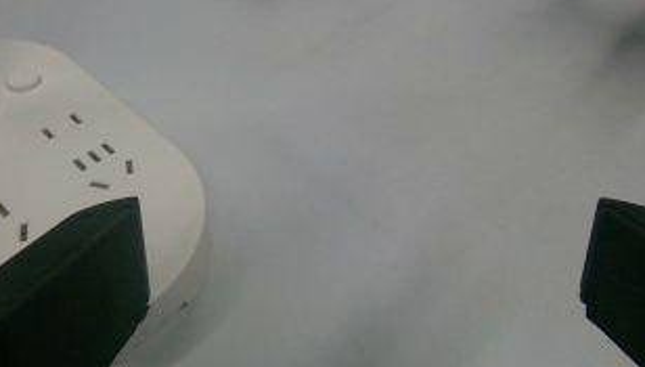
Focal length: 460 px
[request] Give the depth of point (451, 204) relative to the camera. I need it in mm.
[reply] 233 millimeters
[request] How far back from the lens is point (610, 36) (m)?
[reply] 0.35 meters
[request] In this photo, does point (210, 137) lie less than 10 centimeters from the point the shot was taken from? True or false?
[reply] false
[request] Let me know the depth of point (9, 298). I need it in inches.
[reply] 2 inches
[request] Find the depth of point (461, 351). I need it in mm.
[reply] 188 millimeters
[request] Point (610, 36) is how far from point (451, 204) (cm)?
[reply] 23 centimeters
